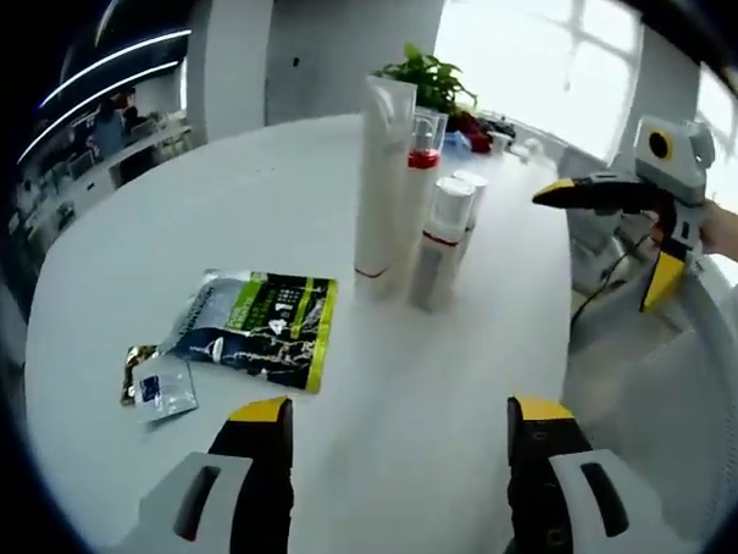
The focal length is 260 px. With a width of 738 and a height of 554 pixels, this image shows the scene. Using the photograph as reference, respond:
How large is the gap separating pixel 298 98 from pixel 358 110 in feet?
2.780

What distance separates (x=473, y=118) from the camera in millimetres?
838

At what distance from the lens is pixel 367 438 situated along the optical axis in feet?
0.495

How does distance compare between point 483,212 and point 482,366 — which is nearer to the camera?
point 482,366

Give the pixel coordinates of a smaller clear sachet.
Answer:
[162,387]

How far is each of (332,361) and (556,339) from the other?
0.232 m

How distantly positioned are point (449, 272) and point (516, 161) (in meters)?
0.983

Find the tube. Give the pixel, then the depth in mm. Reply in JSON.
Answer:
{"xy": [425, 137], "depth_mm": 188}

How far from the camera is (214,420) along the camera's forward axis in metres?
0.145

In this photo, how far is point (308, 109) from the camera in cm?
249.4

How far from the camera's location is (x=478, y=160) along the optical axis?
0.726 metres

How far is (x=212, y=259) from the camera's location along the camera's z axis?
27.4 centimetres

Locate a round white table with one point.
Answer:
(160, 234)

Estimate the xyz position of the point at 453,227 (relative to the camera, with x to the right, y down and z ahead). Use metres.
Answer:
(0.060, -0.036, 0.176)

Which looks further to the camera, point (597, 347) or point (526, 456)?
point (597, 347)

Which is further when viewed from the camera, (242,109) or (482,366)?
(242,109)

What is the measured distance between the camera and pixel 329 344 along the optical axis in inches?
8.12

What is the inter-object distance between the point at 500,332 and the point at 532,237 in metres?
0.249

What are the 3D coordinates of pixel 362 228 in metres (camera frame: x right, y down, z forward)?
(-0.005, -0.037, 0.195)

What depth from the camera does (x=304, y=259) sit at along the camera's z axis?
0.283 m
